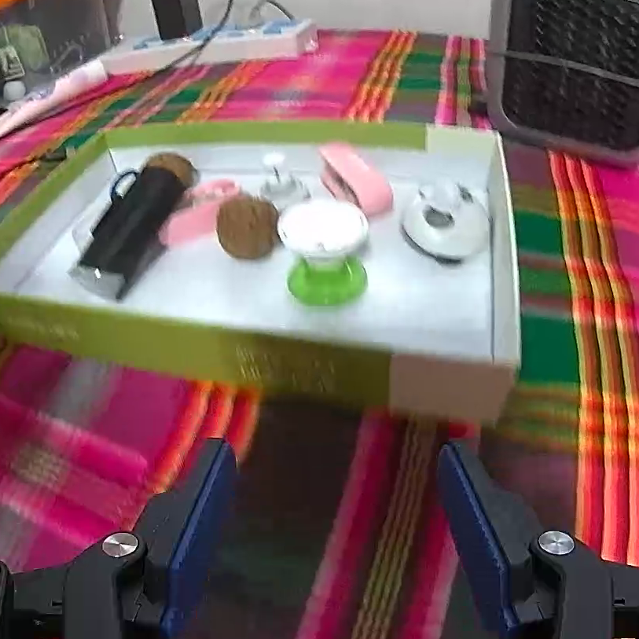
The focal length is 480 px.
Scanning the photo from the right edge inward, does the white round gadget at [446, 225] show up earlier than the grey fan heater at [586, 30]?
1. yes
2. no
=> 2
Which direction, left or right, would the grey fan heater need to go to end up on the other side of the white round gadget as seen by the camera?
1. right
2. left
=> 2
